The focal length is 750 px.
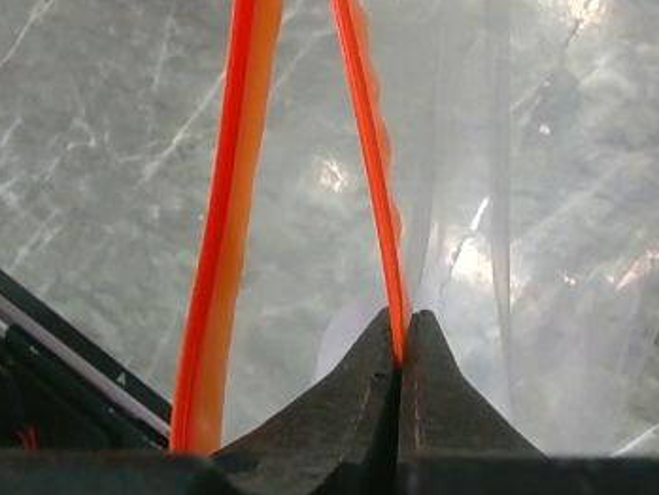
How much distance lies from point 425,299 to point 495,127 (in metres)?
0.10

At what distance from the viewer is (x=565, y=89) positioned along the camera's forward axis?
33.2cm

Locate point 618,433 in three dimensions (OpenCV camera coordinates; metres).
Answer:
(0.137, 0.088, 0.338)

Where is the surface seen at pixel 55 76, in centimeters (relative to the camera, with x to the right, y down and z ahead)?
(-17.2, -10.9, 49.5)

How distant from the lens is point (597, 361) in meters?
0.34

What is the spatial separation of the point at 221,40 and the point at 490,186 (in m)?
0.18

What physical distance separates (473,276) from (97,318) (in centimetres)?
25.8

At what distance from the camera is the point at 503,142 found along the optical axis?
1.151 ft

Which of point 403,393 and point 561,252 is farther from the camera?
point 561,252

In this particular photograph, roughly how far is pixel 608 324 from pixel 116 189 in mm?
308

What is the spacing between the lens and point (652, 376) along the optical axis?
327 mm

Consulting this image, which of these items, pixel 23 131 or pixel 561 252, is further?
pixel 23 131

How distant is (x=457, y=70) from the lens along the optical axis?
0.36 m

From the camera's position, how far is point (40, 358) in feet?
1.73

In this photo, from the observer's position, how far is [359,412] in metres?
0.09

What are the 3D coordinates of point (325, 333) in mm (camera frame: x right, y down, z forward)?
(-1, 47, 415)

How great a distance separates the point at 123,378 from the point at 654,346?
329 millimetres

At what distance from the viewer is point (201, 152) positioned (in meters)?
0.44

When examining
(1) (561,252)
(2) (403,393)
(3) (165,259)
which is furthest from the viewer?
(3) (165,259)

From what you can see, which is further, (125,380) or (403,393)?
(125,380)

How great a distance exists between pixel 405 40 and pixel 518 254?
12.2cm

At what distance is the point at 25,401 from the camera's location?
53.1cm

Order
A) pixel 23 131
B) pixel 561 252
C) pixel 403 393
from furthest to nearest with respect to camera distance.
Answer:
pixel 23 131, pixel 561 252, pixel 403 393
